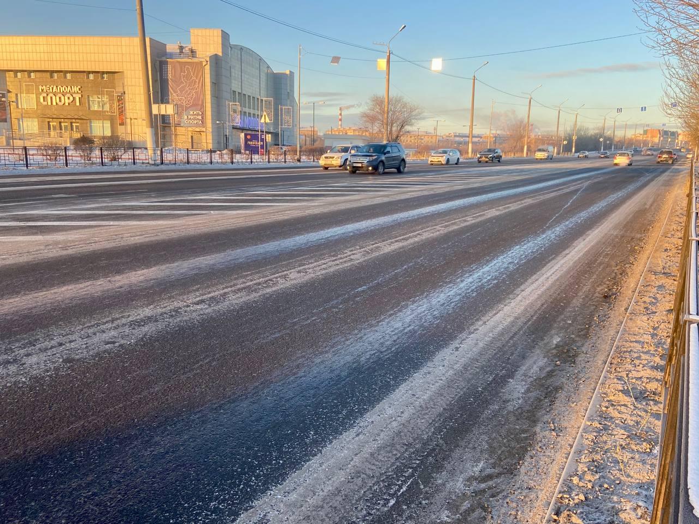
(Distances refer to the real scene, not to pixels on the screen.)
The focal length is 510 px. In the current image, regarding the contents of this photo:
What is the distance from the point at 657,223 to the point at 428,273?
26.0ft

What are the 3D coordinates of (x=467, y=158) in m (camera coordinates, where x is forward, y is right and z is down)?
(66.19, 15.37, -13.51)

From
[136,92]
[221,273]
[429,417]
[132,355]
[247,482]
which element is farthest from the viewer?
[136,92]

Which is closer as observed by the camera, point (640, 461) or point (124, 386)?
point (640, 461)

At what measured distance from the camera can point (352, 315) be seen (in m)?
4.68

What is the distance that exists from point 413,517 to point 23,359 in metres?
2.91

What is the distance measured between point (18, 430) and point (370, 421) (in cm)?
189

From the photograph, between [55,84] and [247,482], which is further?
[55,84]

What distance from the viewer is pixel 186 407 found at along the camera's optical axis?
9.81 feet

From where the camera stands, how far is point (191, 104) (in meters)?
74.9

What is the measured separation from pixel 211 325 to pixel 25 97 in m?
90.1

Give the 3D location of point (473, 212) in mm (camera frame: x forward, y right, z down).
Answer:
(11970, 2934, -1164)

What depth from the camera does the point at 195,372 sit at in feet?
11.3

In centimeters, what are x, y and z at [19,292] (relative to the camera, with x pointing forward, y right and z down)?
(505, -330, 30)

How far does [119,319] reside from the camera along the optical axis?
4.37 m

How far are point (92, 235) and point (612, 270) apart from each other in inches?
304

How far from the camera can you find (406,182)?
21314 millimetres

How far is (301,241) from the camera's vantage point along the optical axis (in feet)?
26.5

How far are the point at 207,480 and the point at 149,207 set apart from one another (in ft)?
34.4

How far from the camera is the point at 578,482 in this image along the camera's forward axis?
7.79 ft

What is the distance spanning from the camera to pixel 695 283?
8.35 ft

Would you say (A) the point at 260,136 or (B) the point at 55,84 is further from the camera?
(B) the point at 55,84

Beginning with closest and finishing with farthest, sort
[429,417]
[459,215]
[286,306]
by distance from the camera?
[429,417] → [286,306] → [459,215]
